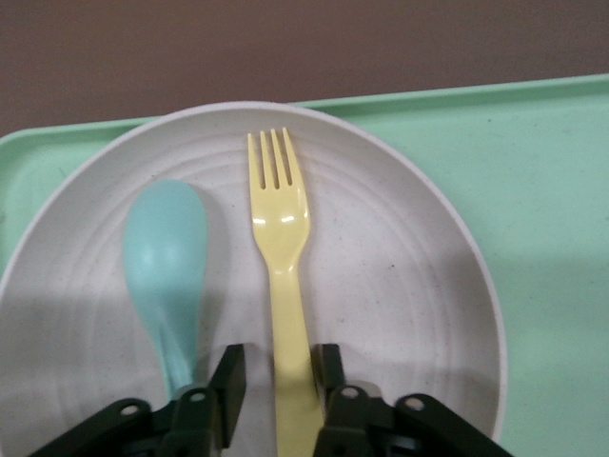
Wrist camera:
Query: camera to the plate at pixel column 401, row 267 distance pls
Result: About 0.160 meters.
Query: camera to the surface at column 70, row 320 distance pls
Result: About 0.154 meters.
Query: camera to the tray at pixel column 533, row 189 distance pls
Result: About 0.163 meters.
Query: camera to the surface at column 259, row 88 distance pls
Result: About 0.175 meters.
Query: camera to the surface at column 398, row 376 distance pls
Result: About 0.157 meters.
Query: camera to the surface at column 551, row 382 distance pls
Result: About 0.156 meters.
